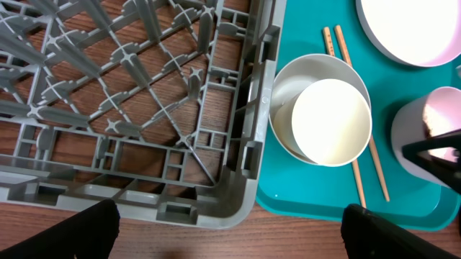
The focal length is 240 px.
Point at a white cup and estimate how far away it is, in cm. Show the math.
Position in the image: (322, 121)
Edges: (302, 91), (352, 160)
Size in the image = sqrt((352 - 302)^2 + (160 - 91)^2) = 85 px
True size: about 7.6 cm
Distance = focal length * true size / size in the image = 240 * 7.6 / 85 = 21.5 cm
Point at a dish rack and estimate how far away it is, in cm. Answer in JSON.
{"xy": [40, 183], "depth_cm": 17.2}
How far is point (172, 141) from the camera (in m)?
0.264
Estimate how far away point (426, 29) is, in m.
0.323
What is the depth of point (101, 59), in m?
0.257
